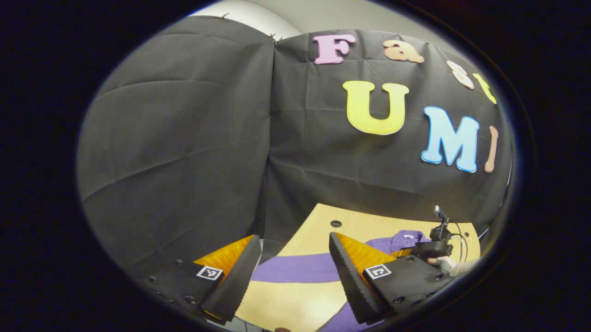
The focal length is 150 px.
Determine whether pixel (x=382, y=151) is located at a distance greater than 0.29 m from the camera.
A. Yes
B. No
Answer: A.
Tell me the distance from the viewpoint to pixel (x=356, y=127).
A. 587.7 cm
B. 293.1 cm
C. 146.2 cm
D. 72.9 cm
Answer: D.
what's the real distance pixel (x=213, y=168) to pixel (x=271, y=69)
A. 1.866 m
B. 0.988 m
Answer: B.
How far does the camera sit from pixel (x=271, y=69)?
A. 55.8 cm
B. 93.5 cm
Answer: B.
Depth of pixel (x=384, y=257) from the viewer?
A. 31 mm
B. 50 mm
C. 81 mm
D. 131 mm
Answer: C.
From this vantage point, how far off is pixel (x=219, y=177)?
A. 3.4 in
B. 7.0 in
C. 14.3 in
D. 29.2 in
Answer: D.
